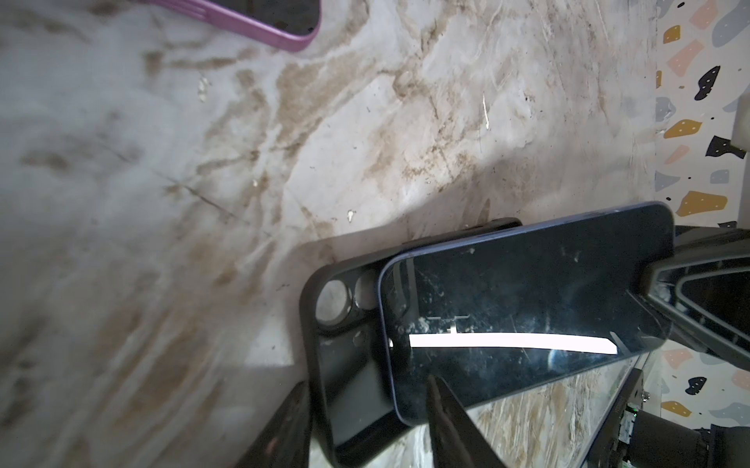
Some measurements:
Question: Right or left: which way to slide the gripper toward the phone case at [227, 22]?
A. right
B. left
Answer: B

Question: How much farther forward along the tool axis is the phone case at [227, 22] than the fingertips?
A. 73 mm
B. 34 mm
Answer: B

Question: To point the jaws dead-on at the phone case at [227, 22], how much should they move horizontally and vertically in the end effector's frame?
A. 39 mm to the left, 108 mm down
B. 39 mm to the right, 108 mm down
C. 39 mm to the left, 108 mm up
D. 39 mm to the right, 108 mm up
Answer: C

